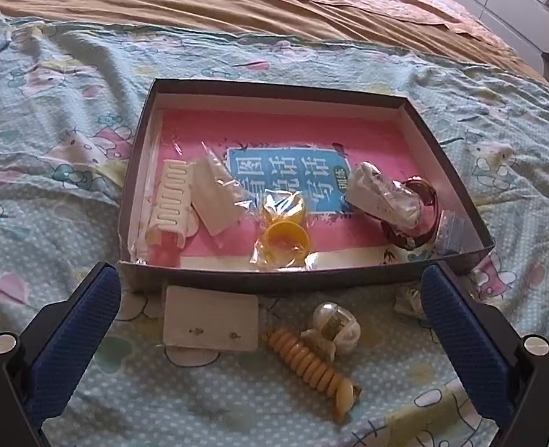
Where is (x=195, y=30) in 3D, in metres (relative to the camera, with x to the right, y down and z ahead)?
(-0.129, -0.307, 0.528)

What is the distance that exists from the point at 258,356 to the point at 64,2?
0.724 m

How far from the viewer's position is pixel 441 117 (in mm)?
468

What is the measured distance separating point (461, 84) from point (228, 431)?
0.623 m

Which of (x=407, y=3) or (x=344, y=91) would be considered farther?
(x=407, y=3)

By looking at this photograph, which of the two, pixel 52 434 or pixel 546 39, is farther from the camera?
pixel 546 39

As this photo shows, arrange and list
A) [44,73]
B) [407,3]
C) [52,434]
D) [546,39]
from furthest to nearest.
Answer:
[546,39] → [407,3] → [44,73] → [52,434]

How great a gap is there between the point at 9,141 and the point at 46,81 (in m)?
0.121

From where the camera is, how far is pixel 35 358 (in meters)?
0.065

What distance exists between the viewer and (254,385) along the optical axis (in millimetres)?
224

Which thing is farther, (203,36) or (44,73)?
(203,36)

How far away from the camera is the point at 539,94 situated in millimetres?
611

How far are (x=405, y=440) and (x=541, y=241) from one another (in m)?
0.288

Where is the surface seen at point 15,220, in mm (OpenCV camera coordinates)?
(-214, 6, 255)

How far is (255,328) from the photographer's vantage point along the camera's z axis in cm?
24.7

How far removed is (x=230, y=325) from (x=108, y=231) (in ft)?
0.407

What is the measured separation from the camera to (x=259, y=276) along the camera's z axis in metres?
0.242

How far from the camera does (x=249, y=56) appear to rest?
1.629 ft

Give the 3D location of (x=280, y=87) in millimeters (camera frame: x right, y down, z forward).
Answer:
(7, -149, 389)

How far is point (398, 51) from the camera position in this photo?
0.595m

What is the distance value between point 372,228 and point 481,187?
0.565ft

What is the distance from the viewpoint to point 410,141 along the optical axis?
0.415m

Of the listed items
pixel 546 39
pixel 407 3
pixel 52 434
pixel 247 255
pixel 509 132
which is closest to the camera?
pixel 52 434
